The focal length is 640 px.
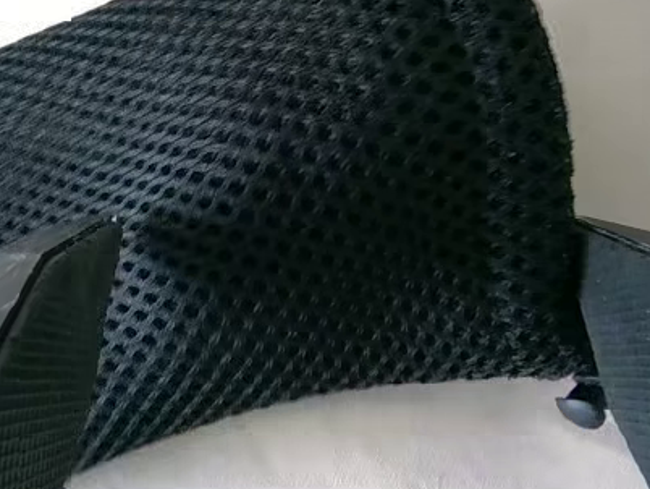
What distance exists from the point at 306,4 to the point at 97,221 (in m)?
0.045

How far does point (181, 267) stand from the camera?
9.7 cm

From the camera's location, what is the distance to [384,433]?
0.383ft

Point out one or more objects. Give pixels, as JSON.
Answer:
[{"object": "mesh fabric", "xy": [246, 107]}]

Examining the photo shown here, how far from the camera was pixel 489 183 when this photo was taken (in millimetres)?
91

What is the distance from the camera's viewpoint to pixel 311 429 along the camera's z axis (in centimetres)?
11.9

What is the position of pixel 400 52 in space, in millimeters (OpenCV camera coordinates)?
(11, -28, 91)

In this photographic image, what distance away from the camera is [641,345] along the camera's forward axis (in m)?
0.080

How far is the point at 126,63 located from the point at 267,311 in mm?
48

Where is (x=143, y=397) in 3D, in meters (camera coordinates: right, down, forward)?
(-0.029, 0.024, 0.101)

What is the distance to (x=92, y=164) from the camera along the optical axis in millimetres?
103

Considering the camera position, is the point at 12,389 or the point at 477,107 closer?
the point at 12,389

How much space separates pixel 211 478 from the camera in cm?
12.0

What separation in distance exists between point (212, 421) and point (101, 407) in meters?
0.018

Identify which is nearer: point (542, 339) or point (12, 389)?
point (12, 389)

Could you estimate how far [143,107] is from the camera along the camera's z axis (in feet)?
0.334
